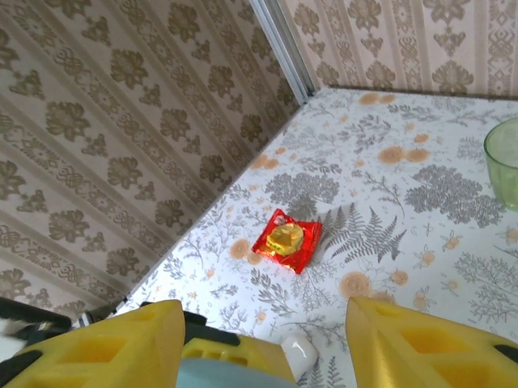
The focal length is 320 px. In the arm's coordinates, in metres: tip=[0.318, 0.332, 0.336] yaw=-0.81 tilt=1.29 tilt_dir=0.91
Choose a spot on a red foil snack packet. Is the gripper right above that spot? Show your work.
Red foil snack packet: pixel (288, 242)
Where the gripper would land: below the image
Gap right in the image ~ -0.101 m
Gap up in the image ~ 0.268 m
Image right, in the arm's axes = (cos(yaw), sin(yaw)) = (cos(-0.81), sin(-0.81)) = (0.689, -0.724)
Image up, in the arm's axes = (-sin(yaw), cos(yaw)) = (0.724, 0.689)
Move = gap right * image right + gap up * image up = -0.101 * (0.689, -0.724) + 0.268 * (0.724, 0.689) = (0.124, 0.258) m
Goal = tip + move = (0.318, 0.332) + (0.124, 0.258) = (0.442, 0.590) m
Distance to move = sqrt(0.124**2 + 0.258**2) = 0.286 m
Lined up (within 0.02 m)? 0.286 >= 0.02, so no
